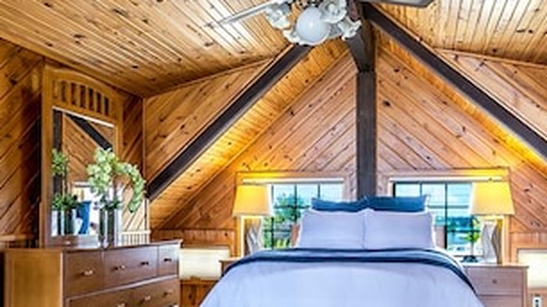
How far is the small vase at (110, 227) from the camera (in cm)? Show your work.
Edges: (110, 207), (109, 247)
Physical size ≈ 29.6 cm
Apparent size = sqrt((110 - 109)^2 + (247 - 207)^2) = 40 px
Focal length ≈ 530 px
Distance = focal length * physical size / apparent size = 530 * 29.6 / 40 = 392.2 cm
